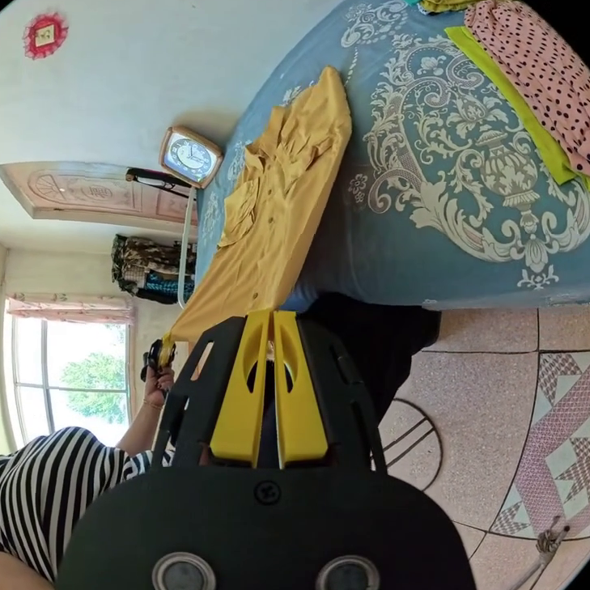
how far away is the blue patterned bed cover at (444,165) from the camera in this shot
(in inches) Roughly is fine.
10in
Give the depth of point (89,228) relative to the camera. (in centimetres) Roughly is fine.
206cm
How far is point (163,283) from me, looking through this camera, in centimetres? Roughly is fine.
278cm
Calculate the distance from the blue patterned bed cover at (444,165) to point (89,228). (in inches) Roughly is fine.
133in
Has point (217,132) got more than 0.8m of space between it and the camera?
yes
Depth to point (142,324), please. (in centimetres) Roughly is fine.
308cm
